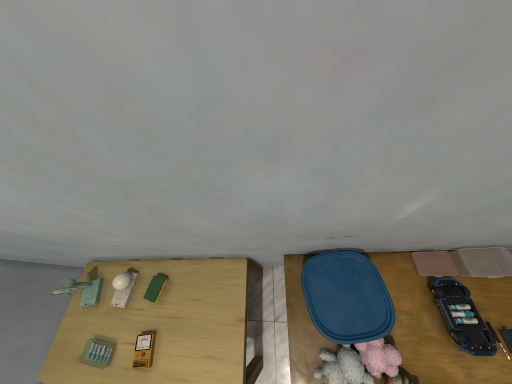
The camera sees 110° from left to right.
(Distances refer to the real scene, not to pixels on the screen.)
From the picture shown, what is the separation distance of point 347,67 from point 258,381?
4.050 ft

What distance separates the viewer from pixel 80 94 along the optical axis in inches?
5.28

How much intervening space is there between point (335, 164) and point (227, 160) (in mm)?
123

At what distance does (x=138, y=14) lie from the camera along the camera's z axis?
9.4 centimetres

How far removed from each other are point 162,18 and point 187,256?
33.79 inches

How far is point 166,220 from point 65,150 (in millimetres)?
220

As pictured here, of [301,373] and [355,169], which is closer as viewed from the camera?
[355,169]

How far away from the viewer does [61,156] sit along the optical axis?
0.199 metres

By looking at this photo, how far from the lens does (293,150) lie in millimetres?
185

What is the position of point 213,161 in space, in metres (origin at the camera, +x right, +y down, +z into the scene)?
(-0.048, -0.034, 0.203)

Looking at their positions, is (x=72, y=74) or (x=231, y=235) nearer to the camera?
(x=72, y=74)

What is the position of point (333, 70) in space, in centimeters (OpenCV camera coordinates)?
(5.1, -7.9, 11.7)

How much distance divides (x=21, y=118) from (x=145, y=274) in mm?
894

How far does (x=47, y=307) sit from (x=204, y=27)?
1.850 meters

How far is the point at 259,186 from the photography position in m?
0.251

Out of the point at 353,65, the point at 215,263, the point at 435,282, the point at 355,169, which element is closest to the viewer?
the point at 353,65

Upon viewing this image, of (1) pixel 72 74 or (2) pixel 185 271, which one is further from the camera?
(2) pixel 185 271

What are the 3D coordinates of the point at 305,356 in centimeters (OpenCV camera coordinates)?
(15.5, 51.5, 56.2)

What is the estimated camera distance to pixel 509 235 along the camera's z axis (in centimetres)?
45.1

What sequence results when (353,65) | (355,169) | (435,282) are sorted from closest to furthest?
(353,65)
(355,169)
(435,282)

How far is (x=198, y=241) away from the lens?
55.2cm

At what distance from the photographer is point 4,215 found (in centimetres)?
36.8

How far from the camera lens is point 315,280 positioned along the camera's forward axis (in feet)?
1.890
